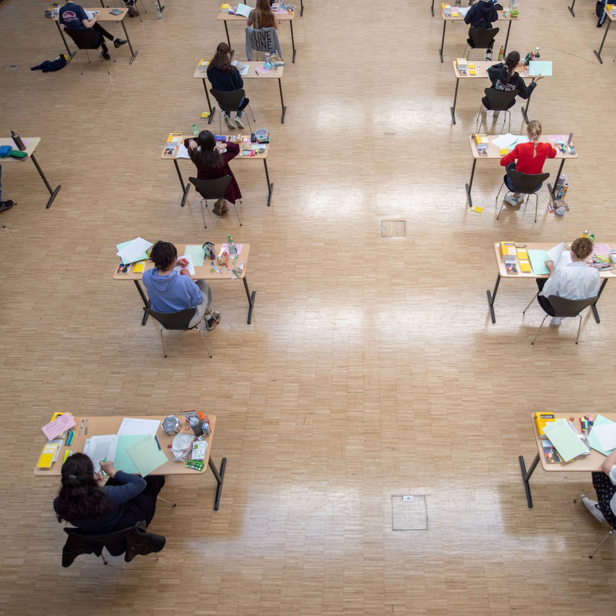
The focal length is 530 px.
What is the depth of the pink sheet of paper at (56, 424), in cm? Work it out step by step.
Opposite edges: (44, 435), (72, 416)
True size ≈ 32.1 cm
Size in pixels = √((72 − 44)² + (435 − 416)²) = 34 px
Distance from the camera = focal length × true size / size in pixels = 530 × 32.1 / 34 = 500.4 cm
